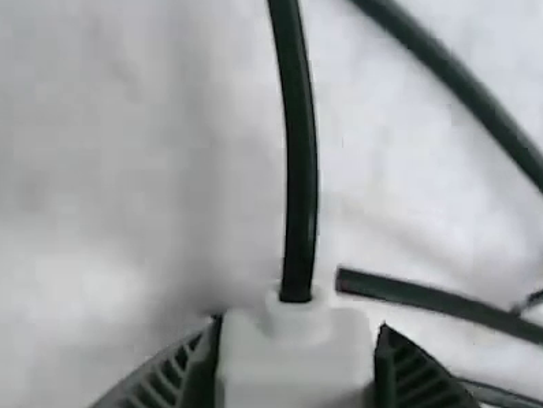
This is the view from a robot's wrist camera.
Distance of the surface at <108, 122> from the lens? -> about 139 mm
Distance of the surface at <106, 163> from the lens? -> about 142 mm
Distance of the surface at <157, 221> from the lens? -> about 148 mm
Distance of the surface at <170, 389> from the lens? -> about 105 mm
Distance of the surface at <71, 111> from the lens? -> about 138 mm
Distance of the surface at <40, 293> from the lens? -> about 160 mm
